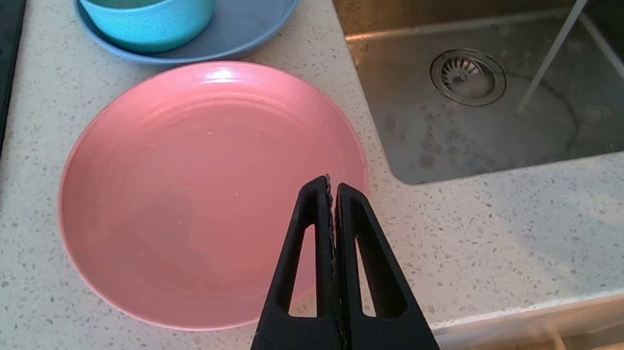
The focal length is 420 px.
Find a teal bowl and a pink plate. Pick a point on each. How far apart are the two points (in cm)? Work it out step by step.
Teal bowl: at (146, 15), depth ≈ 31.4 cm
Pink plate: at (184, 192), depth ≈ 30.0 cm
Difference across the image ≈ 14.0 cm
Depth difference = 31.4 - 30.0 = 1.4 cm
Total distance = √(difference across the image² + depth difference²) = √(14.0² + 1.4²) = 14.1 cm
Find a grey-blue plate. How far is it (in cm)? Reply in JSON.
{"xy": [254, 20], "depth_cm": 37.8}
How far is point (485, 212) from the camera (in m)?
0.299
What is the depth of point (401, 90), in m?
0.639
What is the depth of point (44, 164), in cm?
31.5
